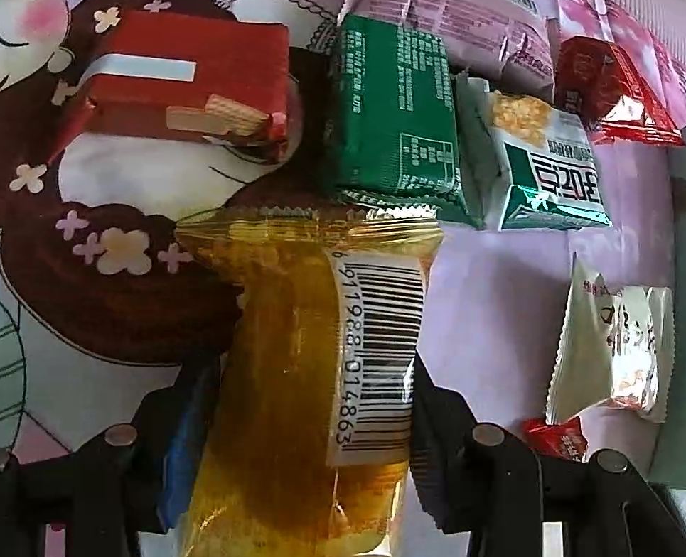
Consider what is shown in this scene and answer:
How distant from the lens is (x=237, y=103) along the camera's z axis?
11.9cm

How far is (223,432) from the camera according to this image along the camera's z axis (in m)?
0.10

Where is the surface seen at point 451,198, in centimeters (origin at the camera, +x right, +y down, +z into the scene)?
(3.5, -2.5, 13.5)

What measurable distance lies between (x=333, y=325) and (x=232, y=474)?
4.4cm

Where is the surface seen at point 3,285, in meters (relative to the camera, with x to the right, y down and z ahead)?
(-0.101, 0.004, 0.103)

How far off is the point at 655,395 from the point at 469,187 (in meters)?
0.13

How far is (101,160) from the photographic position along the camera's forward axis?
0.12m

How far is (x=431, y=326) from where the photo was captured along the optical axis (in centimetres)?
14.6

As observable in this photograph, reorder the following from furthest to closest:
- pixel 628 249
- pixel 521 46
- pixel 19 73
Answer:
pixel 628 249 > pixel 521 46 > pixel 19 73

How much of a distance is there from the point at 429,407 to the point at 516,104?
121 millimetres

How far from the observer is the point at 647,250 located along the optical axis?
0.19 metres

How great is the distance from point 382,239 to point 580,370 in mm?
97

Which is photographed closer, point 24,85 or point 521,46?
point 24,85

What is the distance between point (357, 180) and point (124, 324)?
0.08 meters

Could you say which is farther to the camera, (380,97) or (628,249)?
(628,249)

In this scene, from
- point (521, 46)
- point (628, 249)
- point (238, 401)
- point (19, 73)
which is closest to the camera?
point (238, 401)

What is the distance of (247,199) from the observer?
0.14 metres

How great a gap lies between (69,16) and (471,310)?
0.639 ft

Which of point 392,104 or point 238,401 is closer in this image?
point 238,401

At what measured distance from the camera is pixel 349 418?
91 mm

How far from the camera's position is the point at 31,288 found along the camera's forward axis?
106 millimetres

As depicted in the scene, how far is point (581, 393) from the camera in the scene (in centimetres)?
14.4

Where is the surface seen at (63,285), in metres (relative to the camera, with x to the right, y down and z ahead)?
(-0.082, 0.004, 0.110)
